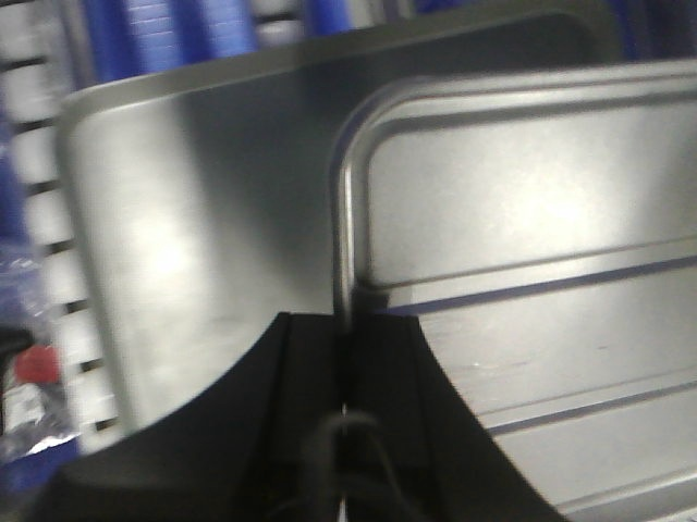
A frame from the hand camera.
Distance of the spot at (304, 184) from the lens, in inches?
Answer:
12.3
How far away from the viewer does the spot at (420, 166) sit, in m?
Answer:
0.118
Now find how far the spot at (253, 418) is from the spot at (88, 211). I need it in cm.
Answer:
24.9
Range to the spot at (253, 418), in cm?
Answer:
7.7
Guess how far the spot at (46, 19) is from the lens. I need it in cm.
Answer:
29.3
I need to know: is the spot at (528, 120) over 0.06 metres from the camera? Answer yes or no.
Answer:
yes
